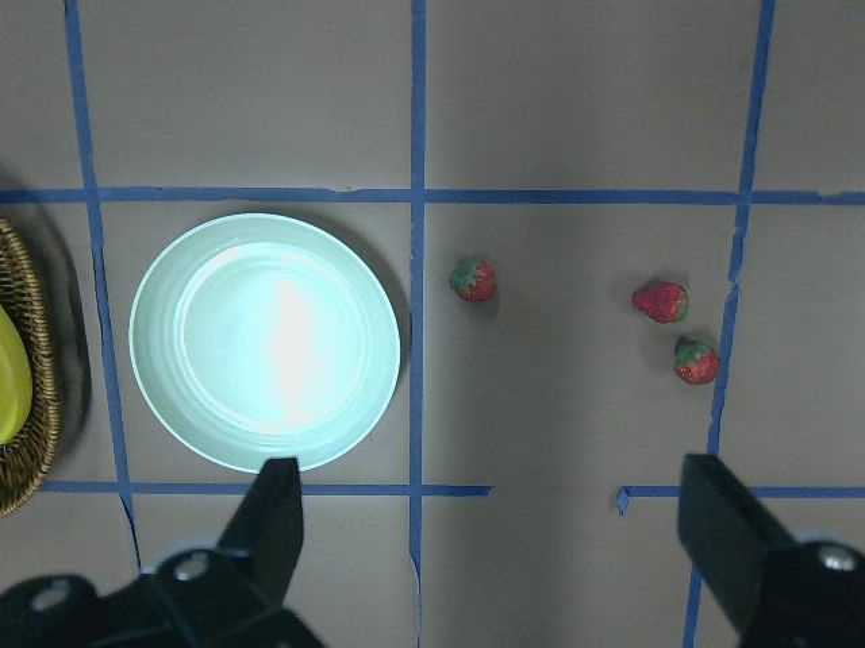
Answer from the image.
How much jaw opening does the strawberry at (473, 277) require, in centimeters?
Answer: 3.2 centimeters
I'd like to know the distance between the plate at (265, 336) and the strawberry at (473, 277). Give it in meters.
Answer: 0.164 meters
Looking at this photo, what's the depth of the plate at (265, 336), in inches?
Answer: 18.8 inches
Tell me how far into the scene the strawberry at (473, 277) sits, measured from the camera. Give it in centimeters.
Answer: 44.2 centimeters
